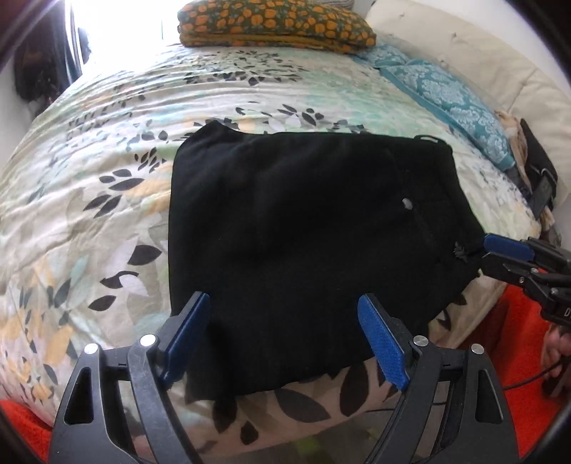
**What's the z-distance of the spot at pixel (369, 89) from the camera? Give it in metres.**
Somewhere near 0.530 meters.

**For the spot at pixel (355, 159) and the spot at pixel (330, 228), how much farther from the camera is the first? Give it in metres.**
The gap is 0.025 meters.

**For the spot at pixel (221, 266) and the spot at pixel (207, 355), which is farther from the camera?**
Probably the spot at pixel (221, 266).

